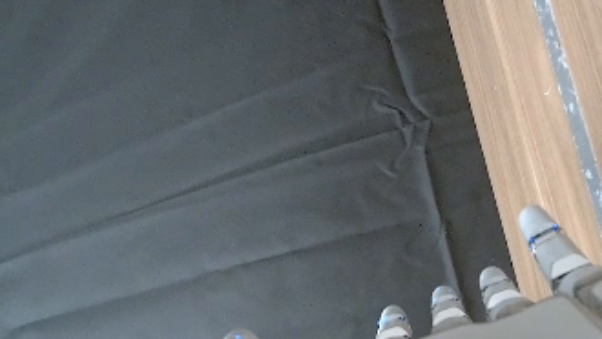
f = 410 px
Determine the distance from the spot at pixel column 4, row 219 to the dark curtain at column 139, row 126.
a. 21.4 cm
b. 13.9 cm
a
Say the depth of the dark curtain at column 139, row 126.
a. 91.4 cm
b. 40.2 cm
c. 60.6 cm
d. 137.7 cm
c
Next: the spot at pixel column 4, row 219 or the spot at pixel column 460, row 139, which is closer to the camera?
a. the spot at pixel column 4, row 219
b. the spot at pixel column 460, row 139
b
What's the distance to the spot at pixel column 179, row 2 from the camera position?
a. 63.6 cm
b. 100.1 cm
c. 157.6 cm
a
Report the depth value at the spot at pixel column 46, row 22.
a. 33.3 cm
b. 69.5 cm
b
